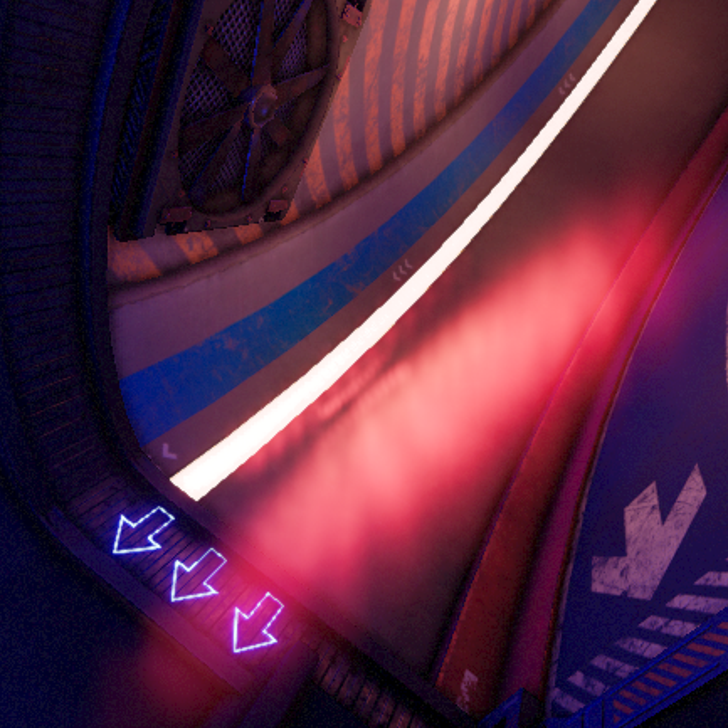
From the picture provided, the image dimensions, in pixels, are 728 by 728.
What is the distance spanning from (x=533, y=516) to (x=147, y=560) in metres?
10.7

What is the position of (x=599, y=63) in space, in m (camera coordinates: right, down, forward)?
(13.03, -16.54, 31.00)

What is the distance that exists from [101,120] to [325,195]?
1023 cm

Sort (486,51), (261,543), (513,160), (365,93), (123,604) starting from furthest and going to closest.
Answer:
(513,160) > (486,51) > (365,93) > (261,543) > (123,604)

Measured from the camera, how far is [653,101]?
2997 cm

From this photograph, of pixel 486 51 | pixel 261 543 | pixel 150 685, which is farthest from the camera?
pixel 486 51

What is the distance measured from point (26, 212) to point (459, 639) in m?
11.6

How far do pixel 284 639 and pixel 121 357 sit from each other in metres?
6.69

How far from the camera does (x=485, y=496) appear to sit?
1620cm

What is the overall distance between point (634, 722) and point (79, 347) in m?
10.9

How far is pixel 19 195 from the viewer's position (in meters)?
8.33

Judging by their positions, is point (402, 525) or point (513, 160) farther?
point (513, 160)

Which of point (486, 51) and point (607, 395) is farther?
point (486, 51)

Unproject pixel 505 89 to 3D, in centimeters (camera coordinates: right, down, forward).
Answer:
(675, -1301, 2665)

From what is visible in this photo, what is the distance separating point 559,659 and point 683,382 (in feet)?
24.6

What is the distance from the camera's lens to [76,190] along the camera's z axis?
9.22 m

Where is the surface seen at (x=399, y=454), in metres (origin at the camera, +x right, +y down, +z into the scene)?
(1.06, 2.79, 16.12)

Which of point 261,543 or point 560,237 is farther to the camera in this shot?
point 560,237

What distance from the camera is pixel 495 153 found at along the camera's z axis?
27.0 meters

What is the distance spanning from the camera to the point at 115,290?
11.5 m

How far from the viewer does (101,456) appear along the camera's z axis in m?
10.7

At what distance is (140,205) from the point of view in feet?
33.0

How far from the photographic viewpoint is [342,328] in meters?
18.7
